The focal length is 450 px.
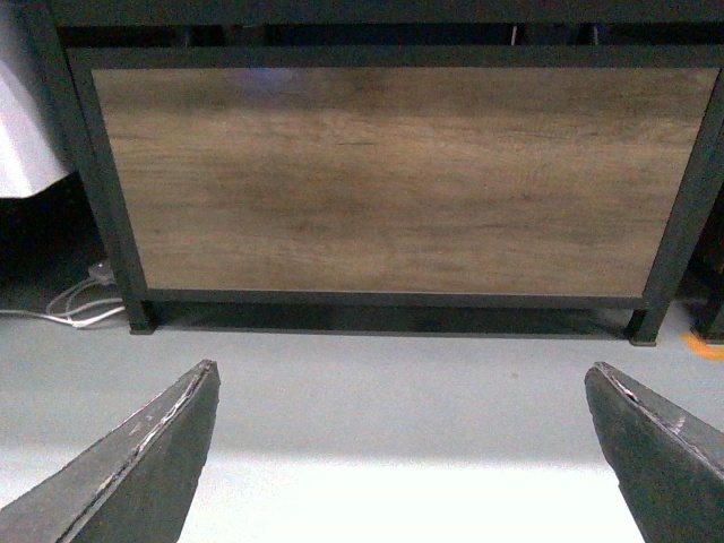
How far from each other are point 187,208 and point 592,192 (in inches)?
26.08

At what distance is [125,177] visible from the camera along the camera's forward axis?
2.400ft

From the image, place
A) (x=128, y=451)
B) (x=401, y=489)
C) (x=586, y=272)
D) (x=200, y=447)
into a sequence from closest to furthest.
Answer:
1. (x=128, y=451)
2. (x=200, y=447)
3. (x=401, y=489)
4. (x=586, y=272)

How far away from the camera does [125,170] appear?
2.380ft

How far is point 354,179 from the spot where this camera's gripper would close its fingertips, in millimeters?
641

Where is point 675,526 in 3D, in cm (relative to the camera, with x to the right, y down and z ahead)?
(5.2, 4.2, 7.5)

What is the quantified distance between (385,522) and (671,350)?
2.072 feet

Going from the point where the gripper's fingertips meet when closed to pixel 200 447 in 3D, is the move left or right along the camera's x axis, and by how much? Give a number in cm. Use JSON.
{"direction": "left", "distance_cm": 4.0}

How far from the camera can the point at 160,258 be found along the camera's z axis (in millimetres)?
811

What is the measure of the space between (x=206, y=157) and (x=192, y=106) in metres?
0.077

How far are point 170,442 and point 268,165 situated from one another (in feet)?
2.209

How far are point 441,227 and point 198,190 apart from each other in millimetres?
406

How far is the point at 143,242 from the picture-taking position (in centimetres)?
79.5

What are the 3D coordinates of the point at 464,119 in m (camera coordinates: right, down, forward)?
(0.150, -0.233, 0.663)

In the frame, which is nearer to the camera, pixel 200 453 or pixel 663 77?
pixel 200 453

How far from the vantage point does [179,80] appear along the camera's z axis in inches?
25.63

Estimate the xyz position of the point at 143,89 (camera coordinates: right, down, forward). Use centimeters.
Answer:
(-32.4, -27.7, 66.0)

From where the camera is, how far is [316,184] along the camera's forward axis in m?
0.723

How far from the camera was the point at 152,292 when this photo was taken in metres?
0.853

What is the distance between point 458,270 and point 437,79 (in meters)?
0.320

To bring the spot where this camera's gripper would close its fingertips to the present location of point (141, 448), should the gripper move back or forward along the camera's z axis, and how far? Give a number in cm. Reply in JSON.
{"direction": "back", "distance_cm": 3.0}

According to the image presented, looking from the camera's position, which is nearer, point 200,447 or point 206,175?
point 200,447

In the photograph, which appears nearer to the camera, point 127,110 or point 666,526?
point 666,526

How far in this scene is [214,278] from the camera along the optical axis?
82.8 cm

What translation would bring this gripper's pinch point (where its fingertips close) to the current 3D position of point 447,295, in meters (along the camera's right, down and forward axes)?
(0.147, 0.012, 0.724)

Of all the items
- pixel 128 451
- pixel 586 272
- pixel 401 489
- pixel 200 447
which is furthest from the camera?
pixel 586 272

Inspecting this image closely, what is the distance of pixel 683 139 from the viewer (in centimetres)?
67.0
